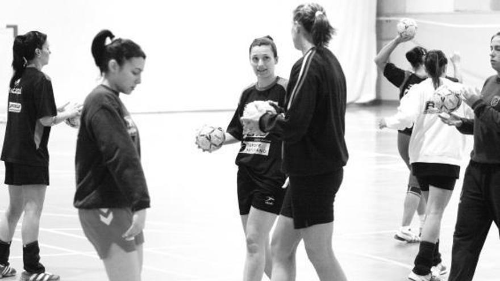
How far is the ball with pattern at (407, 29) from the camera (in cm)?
1578.9
